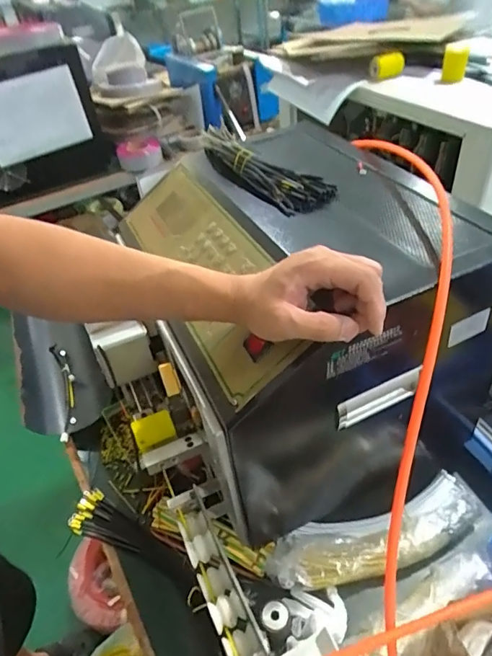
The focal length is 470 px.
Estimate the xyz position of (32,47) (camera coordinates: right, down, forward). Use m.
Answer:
(-0.685, -0.901, 1.510)

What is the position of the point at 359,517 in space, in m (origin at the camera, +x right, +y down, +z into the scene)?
(0.149, 0.249, 0.617)

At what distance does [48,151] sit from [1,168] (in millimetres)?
158

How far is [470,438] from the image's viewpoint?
0.674m

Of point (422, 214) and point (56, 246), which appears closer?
point (56, 246)

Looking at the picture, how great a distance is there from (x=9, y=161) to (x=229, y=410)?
1.424 meters

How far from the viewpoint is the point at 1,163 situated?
4.838 ft

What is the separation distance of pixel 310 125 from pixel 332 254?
18.43 inches

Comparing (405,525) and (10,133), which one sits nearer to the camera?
(405,525)

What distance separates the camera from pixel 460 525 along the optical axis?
60.7cm

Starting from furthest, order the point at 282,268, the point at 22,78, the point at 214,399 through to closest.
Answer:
1. the point at 22,78
2. the point at 214,399
3. the point at 282,268

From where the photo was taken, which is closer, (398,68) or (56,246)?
(56,246)

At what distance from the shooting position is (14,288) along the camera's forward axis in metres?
0.431

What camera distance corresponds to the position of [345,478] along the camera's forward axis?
25.96 inches

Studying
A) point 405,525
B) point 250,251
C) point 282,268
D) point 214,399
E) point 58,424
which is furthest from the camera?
point 58,424

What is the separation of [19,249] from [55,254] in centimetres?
3.2

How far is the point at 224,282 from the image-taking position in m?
0.416

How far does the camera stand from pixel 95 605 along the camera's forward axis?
122.2 centimetres

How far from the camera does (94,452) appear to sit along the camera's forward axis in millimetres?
763

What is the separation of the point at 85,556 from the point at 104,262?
3.911ft

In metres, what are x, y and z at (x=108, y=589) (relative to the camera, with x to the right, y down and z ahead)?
(-0.364, 0.693, 1.244)

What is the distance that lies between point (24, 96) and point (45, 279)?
131.1cm

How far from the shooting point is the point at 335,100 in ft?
2.786
